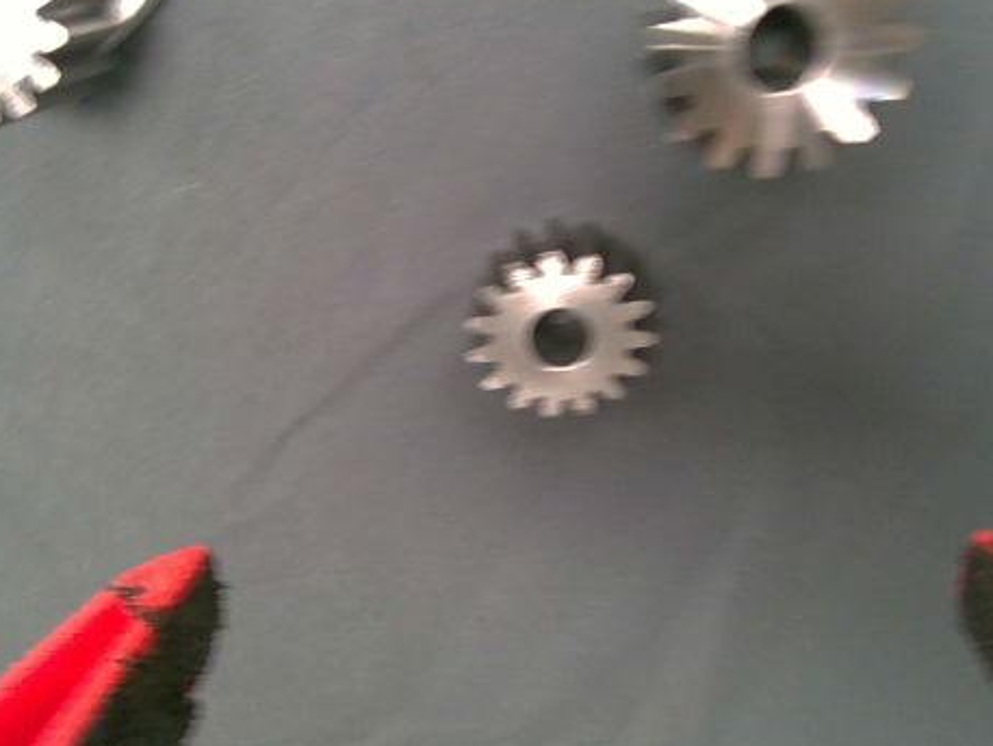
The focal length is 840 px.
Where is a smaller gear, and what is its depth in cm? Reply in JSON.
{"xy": [562, 332], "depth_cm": 19.5}
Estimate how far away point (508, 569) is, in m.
0.248
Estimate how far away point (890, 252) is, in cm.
20.2
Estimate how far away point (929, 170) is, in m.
0.193
